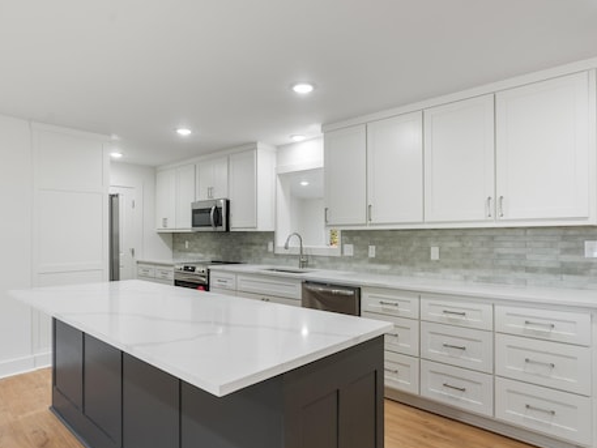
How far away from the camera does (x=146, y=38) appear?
2149mm

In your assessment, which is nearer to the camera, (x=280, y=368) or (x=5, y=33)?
(x=280, y=368)

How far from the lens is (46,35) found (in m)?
2.10

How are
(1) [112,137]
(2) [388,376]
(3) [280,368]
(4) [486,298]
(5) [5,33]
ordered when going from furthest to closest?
(1) [112,137] → (2) [388,376] → (4) [486,298] → (5) [5,33] → (3) [280,368]

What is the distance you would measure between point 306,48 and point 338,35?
0.72 feet

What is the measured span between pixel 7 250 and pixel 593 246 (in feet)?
15.1

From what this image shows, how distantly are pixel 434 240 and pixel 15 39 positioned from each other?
3.17m

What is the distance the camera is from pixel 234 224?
470 cm

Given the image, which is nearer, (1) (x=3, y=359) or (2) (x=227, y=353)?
(2) (x=227, y=353)

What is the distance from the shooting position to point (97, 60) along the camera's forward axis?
240 cm

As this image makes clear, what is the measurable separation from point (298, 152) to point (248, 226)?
1011 mm

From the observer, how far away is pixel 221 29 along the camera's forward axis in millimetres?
2072

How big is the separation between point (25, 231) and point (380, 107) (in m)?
3.36

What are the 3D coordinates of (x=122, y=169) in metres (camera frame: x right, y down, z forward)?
(-2.54, -0.78, 5.59)

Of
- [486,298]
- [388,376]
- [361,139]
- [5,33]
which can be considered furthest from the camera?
[361,139]

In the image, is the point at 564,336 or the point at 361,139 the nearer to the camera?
the point at 564,336

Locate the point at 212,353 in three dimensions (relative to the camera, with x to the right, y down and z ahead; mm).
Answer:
(-265, 396, 1169)

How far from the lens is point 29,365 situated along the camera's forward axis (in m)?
3.50

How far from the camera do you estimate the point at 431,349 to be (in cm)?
269

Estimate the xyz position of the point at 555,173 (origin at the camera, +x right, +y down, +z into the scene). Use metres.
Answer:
(1.58, -0.31, 2.50)

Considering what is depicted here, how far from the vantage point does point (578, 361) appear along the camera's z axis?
2166 mm

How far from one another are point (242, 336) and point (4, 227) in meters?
3.20

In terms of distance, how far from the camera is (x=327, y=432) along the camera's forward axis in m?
1.29
